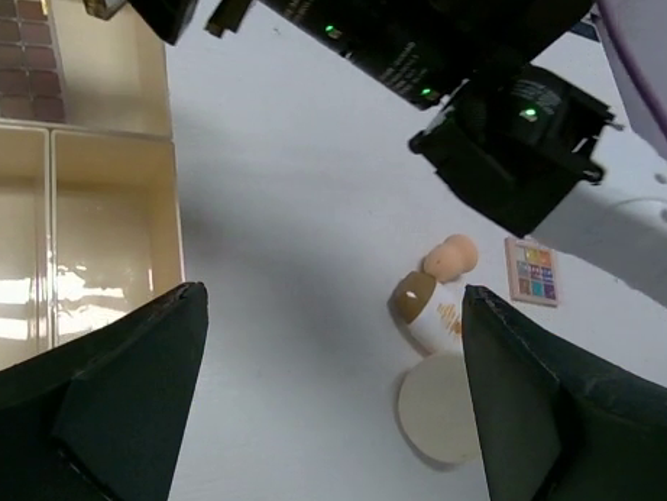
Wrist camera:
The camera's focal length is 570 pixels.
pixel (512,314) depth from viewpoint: 11.8 cm.
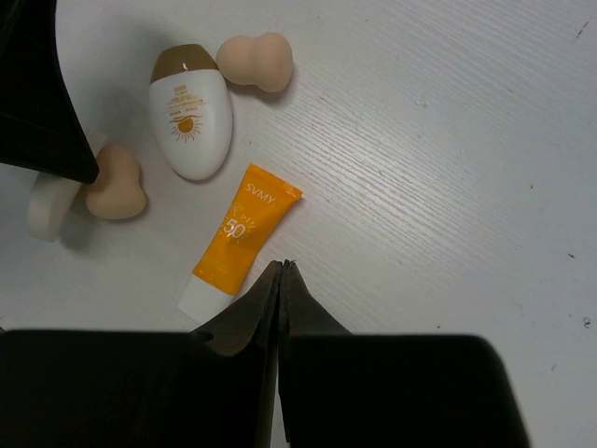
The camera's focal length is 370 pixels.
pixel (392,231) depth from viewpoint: 25.7 cm.
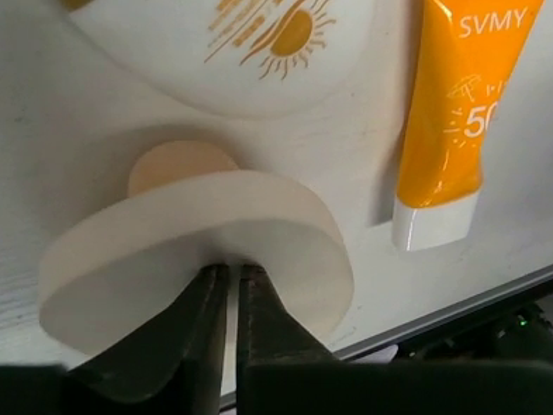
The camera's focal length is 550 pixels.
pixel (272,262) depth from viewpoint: 13.9 cm.
